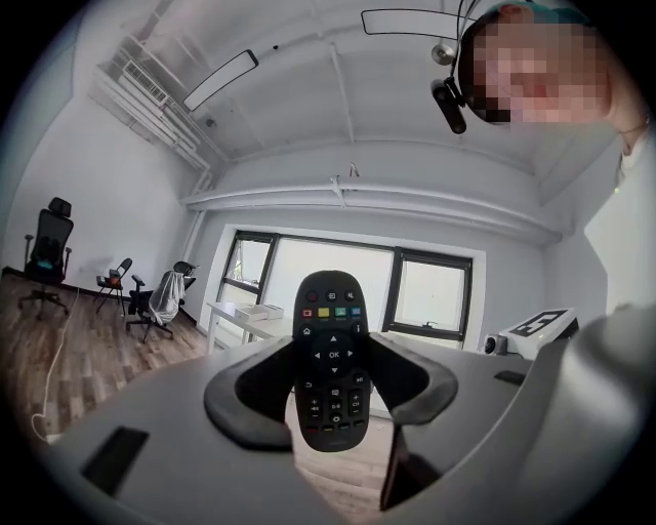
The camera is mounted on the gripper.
How far apart are the remote control near (x=331, y=354) and the point at (x=385, y=183) in real space, point to point? Answer in a sentence. -> The remote control near (x=331, y=354) and the point at (x=385, y=183) sit about 1279 millimetres from each other.
Give me the range from the camera to the point at (x=427, y=200). Answer in a sentence. -> The z-distance from the camera to the point at (x=427, y=200) is 1156 millimetres.
How far is it from the point at (x=338, y=187) over to the point at (x=338, y=311)? Answer in a sentence. -> The distance separating the point at (x=338, y=187) and the point at (x=338, y=311) is roughly 1285 millimetres.
